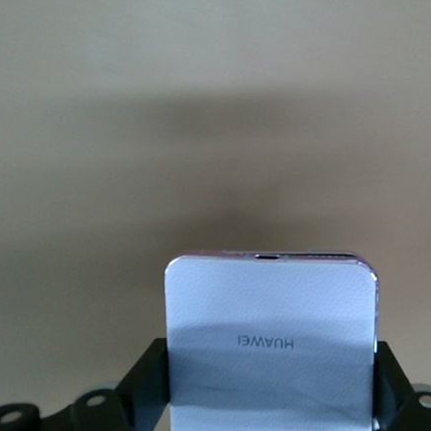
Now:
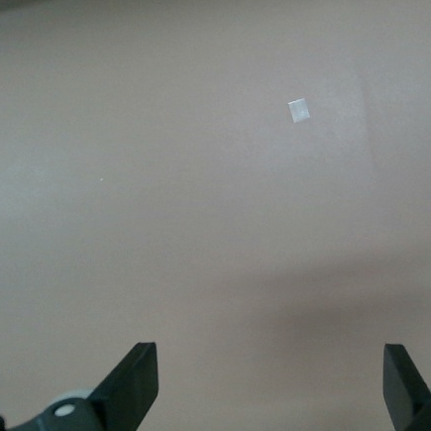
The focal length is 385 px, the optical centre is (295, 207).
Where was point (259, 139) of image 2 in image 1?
[27, 115]
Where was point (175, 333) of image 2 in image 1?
out of view
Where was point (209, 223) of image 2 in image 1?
out of view
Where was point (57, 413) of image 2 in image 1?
on the gripper
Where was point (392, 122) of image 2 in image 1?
[298, 118]
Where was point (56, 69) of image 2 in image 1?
out of view
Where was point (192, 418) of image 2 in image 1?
out of view
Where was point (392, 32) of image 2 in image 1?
out of view
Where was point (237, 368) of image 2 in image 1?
out of view
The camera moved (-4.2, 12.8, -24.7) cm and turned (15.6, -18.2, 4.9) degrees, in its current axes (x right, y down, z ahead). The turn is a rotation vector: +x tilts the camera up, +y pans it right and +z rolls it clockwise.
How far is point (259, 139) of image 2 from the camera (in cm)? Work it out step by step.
Same point in image 1: (27, 115)
Lens distortion: small
Without the rotation = (27, 115) rotated by (-15.6, 18.2, -4.9) degrees = (182, 242)
Shift in y = 242 - 139 = 103 px
Pixels from centre = 242 - 207 = 35 px
Depth = (focal length * move down - pixels from centre * move ahead) / shift = (385 * 12.8 - 35 * (-24.7)) / 103 = (4928 - (-864.5)) / 103 = 5792.5 / 103 = 56.2 cm
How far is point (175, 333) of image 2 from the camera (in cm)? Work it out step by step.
Same point in image 1: out of view, so can't triangulate
Estimated depth ≈ 59.9 cm
